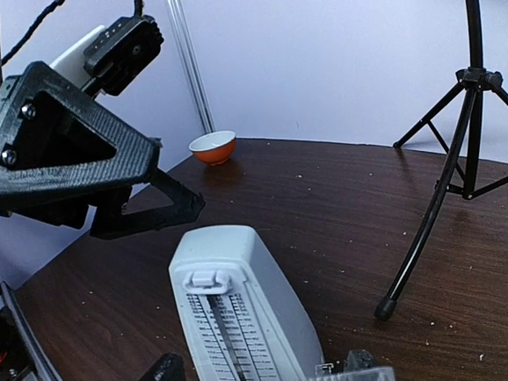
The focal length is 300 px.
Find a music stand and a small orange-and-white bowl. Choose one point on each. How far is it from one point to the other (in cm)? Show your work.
Music stand: pixel (476, 79), depth ≈ 27.4 cm
Small orange-and-white bowl: pixel (222, 147), depth ≈ 66.6 cm
Difference across the image ≈ 35.0 cm
Depth difference = 66.6 - 27.4 = 39.2 cm
Straight-line distance = sqrt(difference across the image^2 + depth difference^2) = sqrt(35.0^2 + 39.2^2) = 52.6 cm
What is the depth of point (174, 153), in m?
0.837
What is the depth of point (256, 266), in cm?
13.0
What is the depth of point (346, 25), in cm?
52.7
